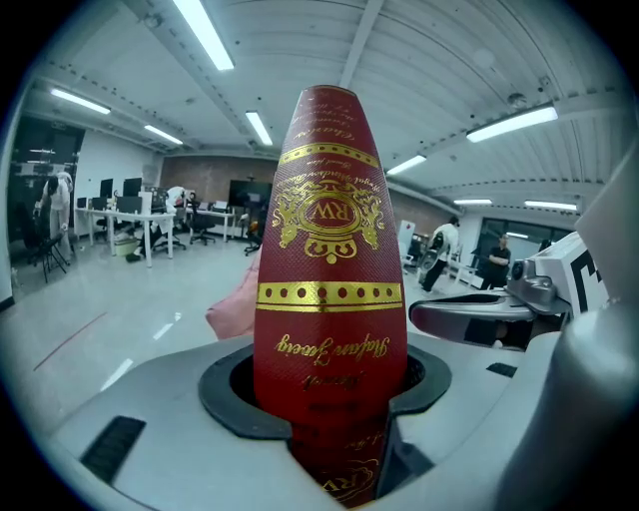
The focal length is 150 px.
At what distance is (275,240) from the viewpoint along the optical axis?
7.1 cm

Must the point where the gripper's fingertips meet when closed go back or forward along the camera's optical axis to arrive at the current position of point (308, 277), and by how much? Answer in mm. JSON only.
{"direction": "back", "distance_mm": 48}

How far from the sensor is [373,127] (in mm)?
2158

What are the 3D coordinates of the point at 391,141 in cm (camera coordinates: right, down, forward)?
(137.9, -227.9, 243.6)

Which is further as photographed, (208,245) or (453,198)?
(453,198)

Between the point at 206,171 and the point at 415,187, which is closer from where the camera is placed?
the point at 206,171

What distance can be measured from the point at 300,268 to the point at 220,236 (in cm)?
425.8

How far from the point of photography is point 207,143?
296.4 centimetres

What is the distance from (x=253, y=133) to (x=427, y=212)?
5.468 m

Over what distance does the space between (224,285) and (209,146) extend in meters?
4.088

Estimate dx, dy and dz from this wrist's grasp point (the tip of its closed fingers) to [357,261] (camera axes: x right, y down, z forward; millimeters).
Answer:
(7, -50, -45)

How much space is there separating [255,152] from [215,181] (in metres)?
1.314

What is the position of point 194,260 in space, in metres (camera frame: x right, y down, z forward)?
(-2.125, 0.096, 2.059)

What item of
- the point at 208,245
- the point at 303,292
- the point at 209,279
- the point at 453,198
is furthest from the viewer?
the point at 453,198

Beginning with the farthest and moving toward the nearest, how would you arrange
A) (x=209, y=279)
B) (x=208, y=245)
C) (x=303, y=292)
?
(x=208, y=245) > (x=209, y=279) > (x=303, y=292)

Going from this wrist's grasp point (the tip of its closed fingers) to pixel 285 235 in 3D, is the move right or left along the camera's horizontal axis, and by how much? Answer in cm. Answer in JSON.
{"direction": "left", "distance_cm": 2.6}

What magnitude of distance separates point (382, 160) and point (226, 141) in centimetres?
408.1

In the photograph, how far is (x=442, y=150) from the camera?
205.7 centimetres

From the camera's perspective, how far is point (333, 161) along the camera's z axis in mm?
75

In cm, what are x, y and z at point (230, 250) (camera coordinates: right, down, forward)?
(-191.5, -10.8, 284.4)

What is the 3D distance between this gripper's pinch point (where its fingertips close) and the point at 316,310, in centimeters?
6.1

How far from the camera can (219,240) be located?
128.43 inches

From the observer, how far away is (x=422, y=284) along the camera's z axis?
327.3 centimetres

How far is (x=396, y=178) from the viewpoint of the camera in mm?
3935

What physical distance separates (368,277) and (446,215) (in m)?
6.382

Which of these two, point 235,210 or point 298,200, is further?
point 235,210

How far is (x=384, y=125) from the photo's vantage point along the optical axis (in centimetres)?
202.2
